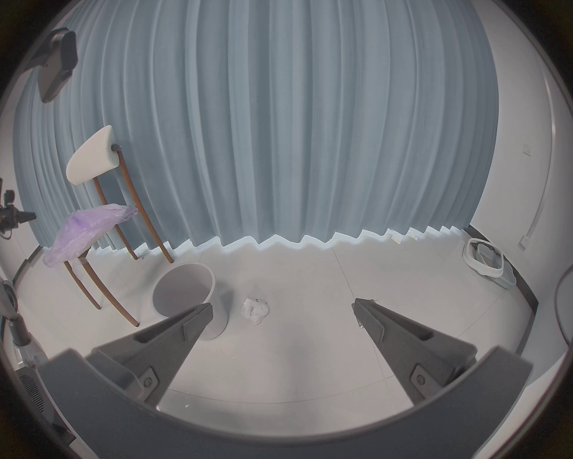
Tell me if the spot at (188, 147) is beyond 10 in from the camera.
Yes

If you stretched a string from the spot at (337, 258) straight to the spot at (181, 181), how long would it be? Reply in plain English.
The real-world distance between the spot at (337, 258) and the spot at (181, 181) is approximately 921 mm.

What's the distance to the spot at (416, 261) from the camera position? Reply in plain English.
The estimated depth of the spot at (416, 261) from the camera is 741 mm.

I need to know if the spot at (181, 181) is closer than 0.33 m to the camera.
No

